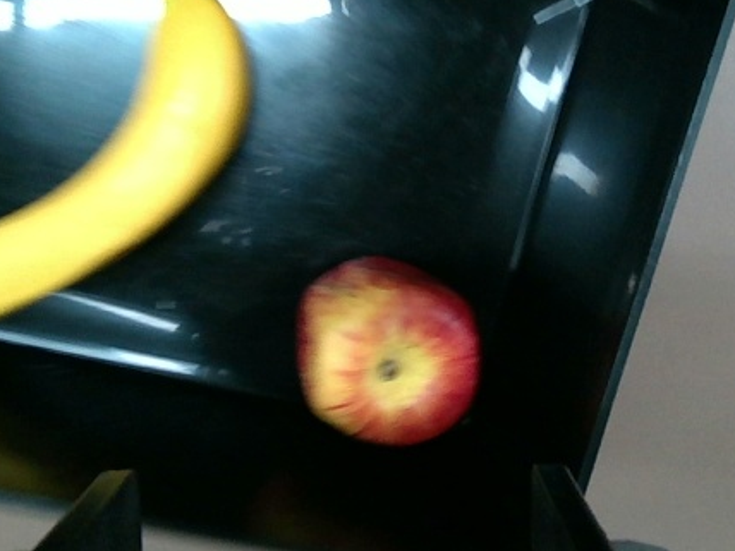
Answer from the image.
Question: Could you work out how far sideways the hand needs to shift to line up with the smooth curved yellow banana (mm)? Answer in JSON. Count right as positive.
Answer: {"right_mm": -66}

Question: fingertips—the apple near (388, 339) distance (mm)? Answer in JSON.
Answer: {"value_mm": 83}

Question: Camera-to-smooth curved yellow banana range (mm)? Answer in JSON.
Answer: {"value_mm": 250}

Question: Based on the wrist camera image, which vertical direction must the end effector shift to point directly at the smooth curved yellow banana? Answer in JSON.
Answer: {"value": "up"}

